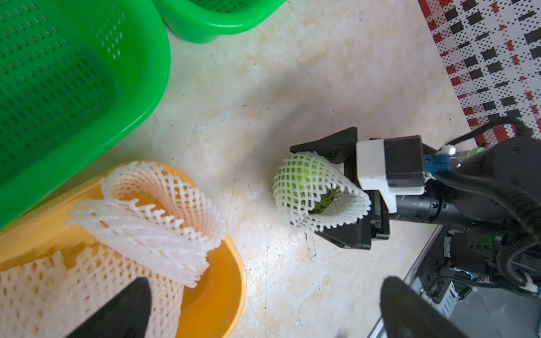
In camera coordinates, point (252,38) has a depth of 0.315 meters.
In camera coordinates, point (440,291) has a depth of 0.442 meters.
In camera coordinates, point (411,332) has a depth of 0.081 meters.
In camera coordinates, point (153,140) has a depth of 0.251 meters.
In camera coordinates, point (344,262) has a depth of 0.361 meters.
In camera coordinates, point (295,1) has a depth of 0.355 meters.
